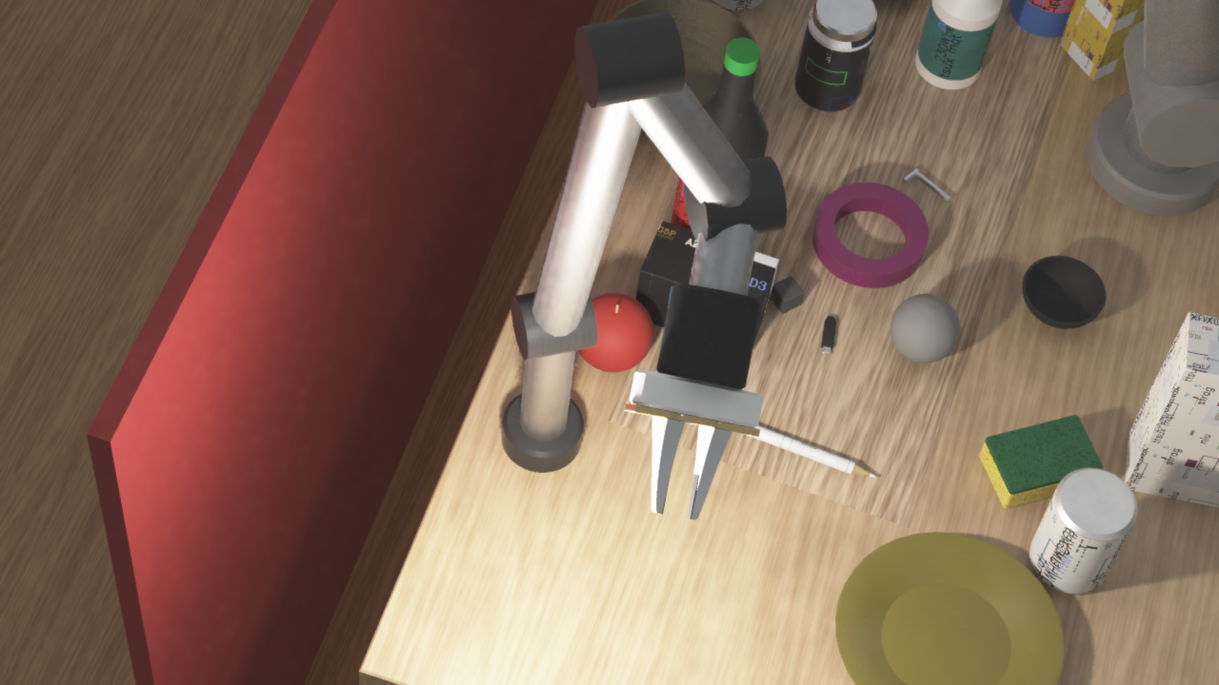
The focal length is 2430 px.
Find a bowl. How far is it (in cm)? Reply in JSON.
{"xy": [1063, 292], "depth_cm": 240.7}
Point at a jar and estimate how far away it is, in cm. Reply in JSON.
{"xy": [835, 53], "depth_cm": 243.2}
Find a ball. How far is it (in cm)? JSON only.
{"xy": [925, 328], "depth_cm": 230.1}
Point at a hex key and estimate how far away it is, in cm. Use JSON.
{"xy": [927, 183], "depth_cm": 246.8}
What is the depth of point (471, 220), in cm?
316.3
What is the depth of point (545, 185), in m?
3.45
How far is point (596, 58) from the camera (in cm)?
164.1
